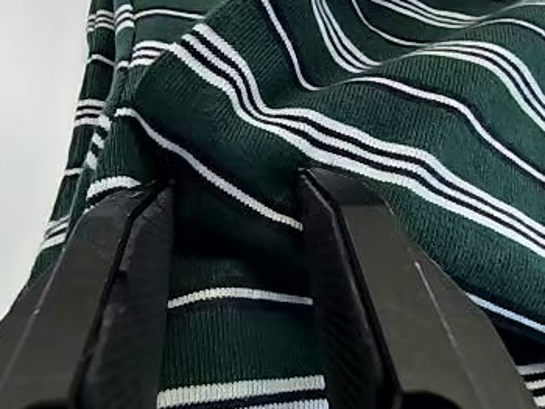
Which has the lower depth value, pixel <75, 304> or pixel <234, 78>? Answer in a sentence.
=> In this photo, of pixel <75, 304> and pixel <234, 78>, the one closer to the camera is pixel <75, 304>.
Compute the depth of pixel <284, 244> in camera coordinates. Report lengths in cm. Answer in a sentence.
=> In camera coordinates, pixel <284, 244> has a depth of 10.1 cm.
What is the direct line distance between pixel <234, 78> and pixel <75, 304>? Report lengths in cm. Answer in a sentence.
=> As the crow flies, pixel <234, 78> to pixel <75, 304> is 6.3 cm.
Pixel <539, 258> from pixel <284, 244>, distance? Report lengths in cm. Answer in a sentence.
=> The direct distance between pixel <539, 258> and pixel <284, 244> works out to 5.7 cm.
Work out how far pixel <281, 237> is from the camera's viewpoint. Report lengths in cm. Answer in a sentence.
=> Along the camera's viewing axis, pixel <281, 237> is 10.1 cm out.
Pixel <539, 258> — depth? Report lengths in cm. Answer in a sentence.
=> Looking through the camera, pixel <539, 258> is about 11.4 cm away.
